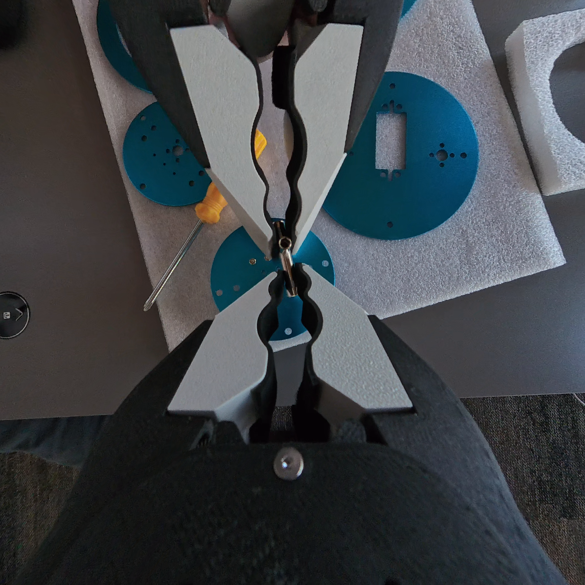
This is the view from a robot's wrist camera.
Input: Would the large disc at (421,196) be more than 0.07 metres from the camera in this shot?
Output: yep
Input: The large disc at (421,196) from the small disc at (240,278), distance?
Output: approximately 0.137 metres
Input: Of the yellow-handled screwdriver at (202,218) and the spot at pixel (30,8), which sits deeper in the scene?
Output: the spot at pixel (30,8)
